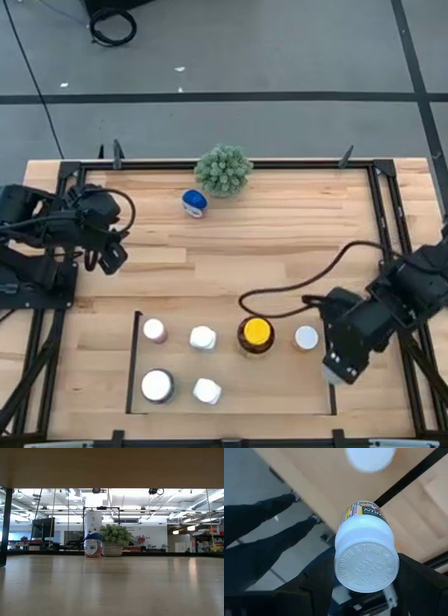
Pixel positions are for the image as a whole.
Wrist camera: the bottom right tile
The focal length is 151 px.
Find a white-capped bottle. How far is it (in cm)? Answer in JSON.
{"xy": [365, 560], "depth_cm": 9.5}
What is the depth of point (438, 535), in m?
0.36
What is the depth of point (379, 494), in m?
0.21
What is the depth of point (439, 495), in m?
0.32
